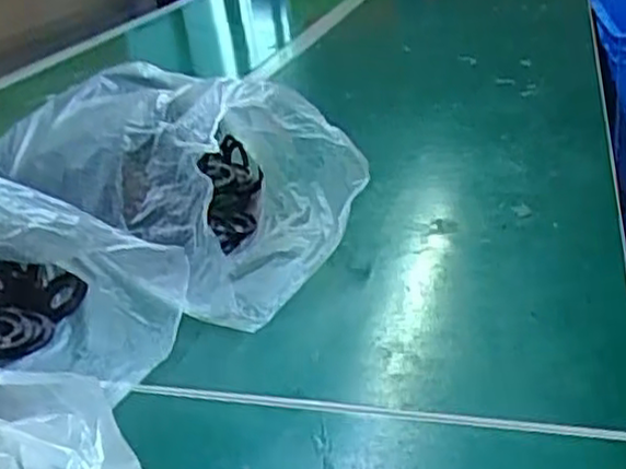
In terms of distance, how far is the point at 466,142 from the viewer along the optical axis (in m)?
0.781

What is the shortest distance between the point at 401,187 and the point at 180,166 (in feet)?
0.807

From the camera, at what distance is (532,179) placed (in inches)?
27.95

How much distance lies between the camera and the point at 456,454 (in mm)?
410

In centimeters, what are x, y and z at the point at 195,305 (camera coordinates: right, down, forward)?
(-7.8, 4.7, 53.2)

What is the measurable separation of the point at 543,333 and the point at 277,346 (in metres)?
0.171

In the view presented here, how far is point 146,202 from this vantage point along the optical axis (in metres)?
0.539

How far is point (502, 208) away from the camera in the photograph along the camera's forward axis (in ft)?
2.185

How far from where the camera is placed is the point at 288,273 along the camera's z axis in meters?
0.580

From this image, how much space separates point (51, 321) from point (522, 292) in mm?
325

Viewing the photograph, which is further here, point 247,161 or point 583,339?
point 247,161

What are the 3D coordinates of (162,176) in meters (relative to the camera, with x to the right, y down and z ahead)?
(-0.102, -0.039, 0.539)

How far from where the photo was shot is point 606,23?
1.258 m

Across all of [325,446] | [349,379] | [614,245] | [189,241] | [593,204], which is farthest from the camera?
[593,204]

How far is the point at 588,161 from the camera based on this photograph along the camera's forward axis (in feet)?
2.433

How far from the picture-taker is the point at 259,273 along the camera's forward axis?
586mm

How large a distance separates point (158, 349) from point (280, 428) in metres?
0.105

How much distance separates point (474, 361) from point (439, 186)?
0.260 m

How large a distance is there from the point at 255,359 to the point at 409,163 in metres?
0.315

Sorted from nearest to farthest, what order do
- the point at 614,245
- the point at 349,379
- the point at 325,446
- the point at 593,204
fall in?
the point at 325,446
the point at 349,379
the point at 614,245
the point at 593,204

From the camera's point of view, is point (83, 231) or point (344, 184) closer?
point (83, 231)

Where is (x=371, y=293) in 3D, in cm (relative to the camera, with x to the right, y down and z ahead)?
(4.2, 4.3, 57.0)

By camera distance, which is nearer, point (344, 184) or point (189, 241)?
point (189, 241)
